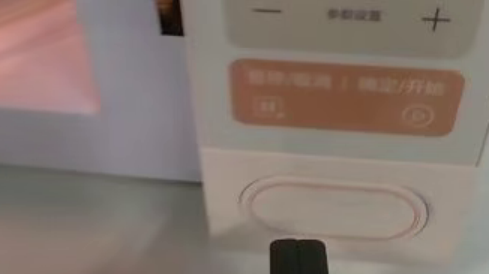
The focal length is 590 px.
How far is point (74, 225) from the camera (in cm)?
22.5
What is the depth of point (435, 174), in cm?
16.6
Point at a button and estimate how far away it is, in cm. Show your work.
Pixel: (279, 9)
Edges: (226, 7), (479, 18)
Apparent size = √((479 - 226)² + (18 - 7)²) = 253 px
Physical size ≈ 5.8 cm
Distance = focal length × physical size / apparent size = 590 × 5.8 / 253 = 13.5 cm
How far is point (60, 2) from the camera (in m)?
0.26
